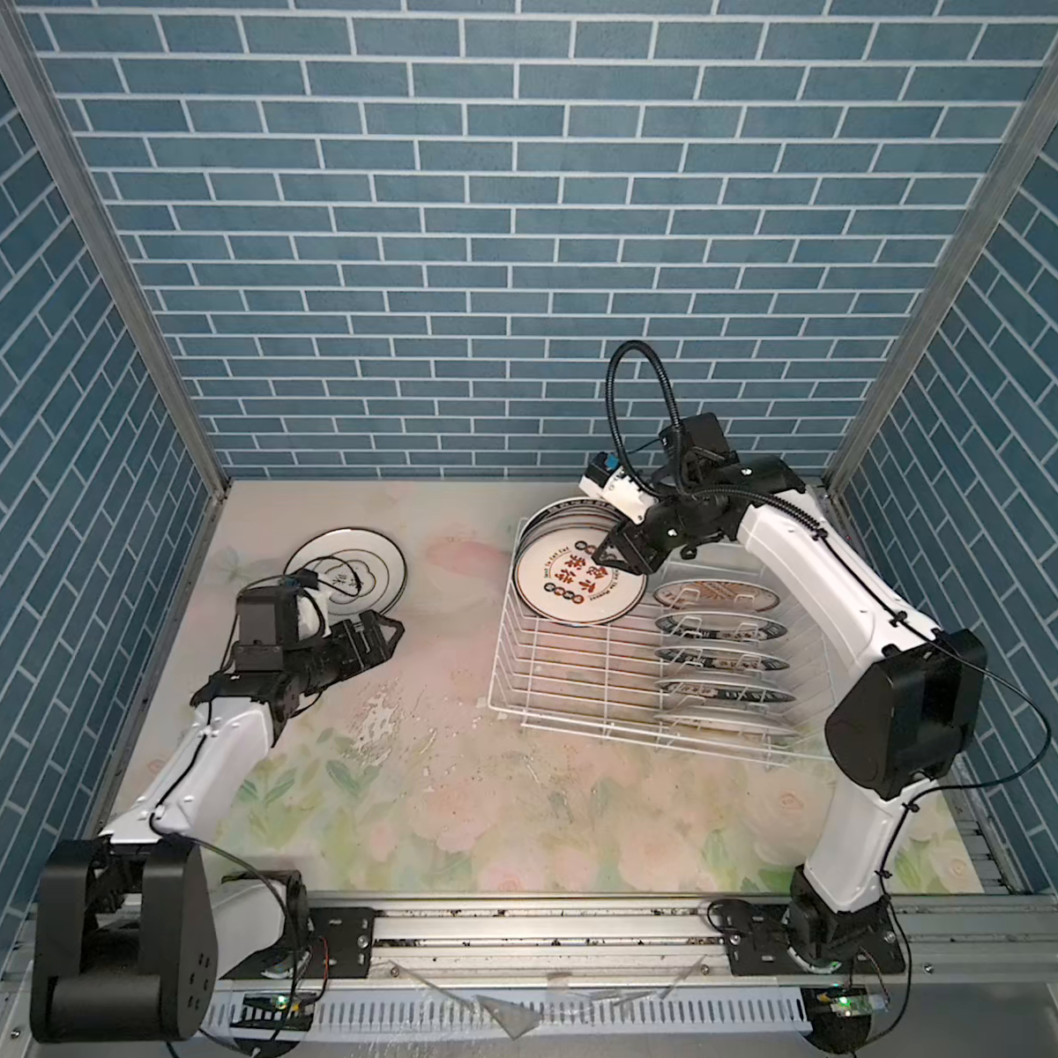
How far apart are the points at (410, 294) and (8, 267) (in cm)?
49.1
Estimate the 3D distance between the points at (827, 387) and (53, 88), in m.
1.180
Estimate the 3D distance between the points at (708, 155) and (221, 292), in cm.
71.1
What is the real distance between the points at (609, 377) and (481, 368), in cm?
39.2
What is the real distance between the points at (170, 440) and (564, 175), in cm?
77.2
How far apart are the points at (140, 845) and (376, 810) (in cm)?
45.2
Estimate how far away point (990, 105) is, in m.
0.795
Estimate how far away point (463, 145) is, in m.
0.822
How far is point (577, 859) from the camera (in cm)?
81.8
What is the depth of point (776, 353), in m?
1.059
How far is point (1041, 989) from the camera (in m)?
0.736
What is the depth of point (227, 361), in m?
1.066
